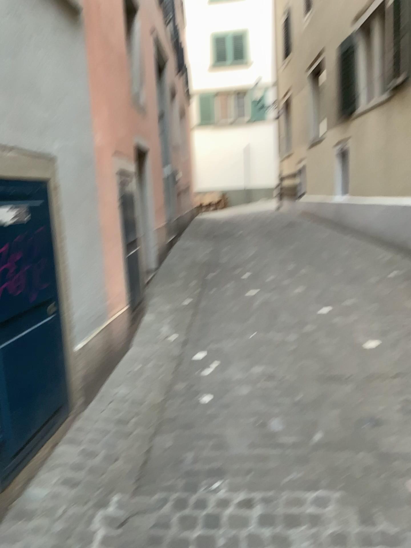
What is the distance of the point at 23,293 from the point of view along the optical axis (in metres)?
2.04

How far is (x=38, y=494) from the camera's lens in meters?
2.00

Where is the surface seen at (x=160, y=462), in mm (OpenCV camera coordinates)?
(-226, 937, 2264)

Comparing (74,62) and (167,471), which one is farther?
(74,62)

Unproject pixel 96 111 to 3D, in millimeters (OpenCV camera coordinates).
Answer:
(-712, -1042, 2969)

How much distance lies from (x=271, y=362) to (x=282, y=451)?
1056mm

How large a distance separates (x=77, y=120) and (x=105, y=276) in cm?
101

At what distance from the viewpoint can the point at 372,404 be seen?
2.65m

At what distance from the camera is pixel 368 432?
7.84 ft

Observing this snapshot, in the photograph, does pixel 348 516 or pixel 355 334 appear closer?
pixel 348 516

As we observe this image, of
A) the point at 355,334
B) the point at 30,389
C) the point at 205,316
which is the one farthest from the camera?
the point at 205,316

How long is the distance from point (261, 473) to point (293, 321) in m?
2.08

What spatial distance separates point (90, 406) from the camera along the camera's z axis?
2693 mm

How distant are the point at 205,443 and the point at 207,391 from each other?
555 mm

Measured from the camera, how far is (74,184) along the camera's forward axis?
2.66m

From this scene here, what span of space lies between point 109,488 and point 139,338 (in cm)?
178

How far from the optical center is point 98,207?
302 centimetres

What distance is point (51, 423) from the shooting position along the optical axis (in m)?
2.27

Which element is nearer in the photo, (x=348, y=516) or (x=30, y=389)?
(x=348, y=516)

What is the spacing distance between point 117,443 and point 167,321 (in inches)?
75.0

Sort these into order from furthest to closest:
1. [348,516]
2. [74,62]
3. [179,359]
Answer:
[179,359] > [74,62] > [348,516]

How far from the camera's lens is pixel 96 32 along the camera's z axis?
302 centimetres

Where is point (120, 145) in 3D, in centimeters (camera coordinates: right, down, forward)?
(-70, -103, 371)
